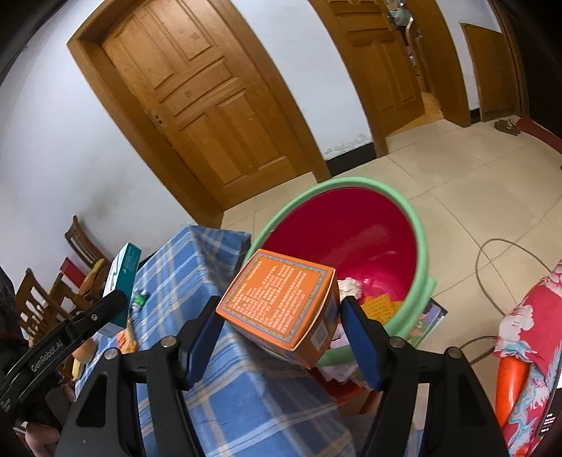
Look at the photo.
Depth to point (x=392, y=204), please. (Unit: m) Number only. 0.239
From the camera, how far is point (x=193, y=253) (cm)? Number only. 36.6
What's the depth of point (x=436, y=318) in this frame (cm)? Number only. 33.2
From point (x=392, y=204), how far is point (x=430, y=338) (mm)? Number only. 545
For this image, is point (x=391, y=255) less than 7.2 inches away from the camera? No.
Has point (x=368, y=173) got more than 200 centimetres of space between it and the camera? No.
